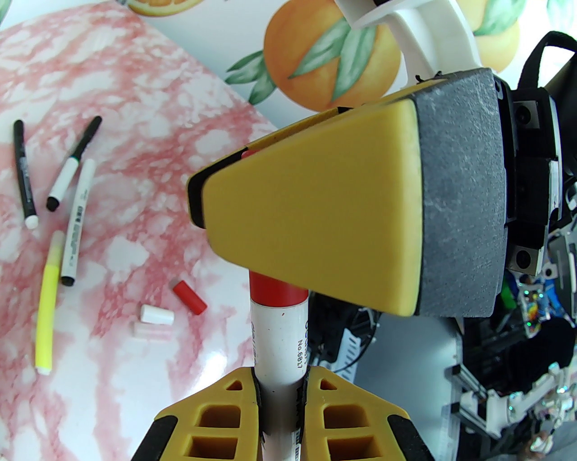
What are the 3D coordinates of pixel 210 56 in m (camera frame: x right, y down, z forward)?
(-0.150, -0.380, 0.562)

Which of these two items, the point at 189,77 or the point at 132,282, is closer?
the point at 132,282

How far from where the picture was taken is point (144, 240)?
11.84 inches

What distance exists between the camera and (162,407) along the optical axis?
0.23 meters

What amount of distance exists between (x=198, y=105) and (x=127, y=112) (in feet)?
0.45

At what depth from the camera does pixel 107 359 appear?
0.714 ft

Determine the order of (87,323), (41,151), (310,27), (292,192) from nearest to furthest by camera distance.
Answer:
(292,192)
(87,323)
(41,151)
(310,27)

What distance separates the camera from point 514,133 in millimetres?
67

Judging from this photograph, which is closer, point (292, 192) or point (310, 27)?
point (292, 192)

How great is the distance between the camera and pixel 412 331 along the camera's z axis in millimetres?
564

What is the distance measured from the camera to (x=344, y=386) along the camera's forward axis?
76 millimetres

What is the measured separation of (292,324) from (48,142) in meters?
0.35

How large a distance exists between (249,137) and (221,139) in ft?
0.22

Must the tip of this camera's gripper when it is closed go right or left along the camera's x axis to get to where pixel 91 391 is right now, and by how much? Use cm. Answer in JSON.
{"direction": "left", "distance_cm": 15.7}

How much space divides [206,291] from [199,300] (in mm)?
27

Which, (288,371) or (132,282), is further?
(132,282)

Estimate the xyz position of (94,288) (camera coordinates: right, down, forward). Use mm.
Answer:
(-174, 53, 241)

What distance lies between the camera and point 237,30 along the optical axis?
51.4cm

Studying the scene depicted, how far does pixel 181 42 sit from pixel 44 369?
66.2 cm

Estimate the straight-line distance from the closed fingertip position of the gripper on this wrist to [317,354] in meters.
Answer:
0.31

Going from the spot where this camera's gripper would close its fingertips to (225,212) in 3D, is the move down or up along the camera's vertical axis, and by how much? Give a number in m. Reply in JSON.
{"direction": "up", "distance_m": 0.049}

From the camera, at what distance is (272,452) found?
8.4 cm

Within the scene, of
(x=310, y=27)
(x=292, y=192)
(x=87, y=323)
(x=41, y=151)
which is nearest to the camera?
(x=292, y=192)

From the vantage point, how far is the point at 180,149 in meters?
0.40

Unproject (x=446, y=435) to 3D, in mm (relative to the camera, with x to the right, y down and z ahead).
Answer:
(377, 461, 478)

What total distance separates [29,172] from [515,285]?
10.880 ft

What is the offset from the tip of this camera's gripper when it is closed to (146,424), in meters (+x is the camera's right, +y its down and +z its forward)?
(-0.114, 0.127, 0.116)
